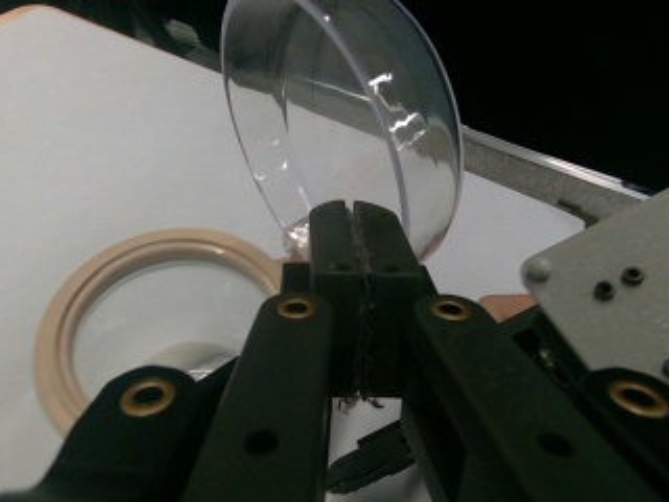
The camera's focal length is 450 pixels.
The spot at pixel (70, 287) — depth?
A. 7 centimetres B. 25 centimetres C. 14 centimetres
C

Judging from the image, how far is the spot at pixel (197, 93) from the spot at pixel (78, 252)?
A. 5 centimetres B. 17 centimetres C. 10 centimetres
B

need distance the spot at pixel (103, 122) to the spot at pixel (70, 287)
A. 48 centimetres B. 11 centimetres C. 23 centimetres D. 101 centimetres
C

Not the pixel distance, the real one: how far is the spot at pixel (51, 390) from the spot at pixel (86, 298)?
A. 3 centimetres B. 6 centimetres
A

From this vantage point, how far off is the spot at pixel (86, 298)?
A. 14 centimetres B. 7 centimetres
A

